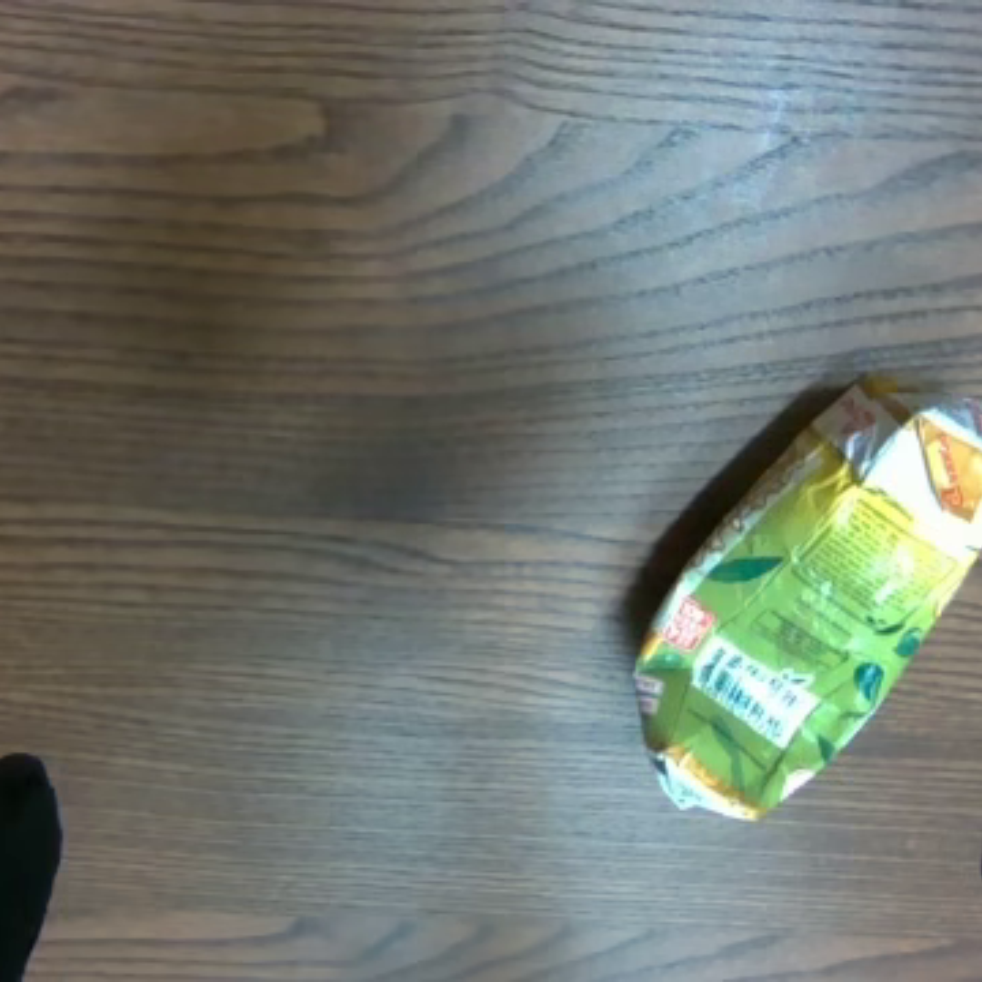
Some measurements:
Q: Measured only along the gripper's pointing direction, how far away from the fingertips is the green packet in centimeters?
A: 13.8
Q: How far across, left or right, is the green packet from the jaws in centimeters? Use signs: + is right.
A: +8.7
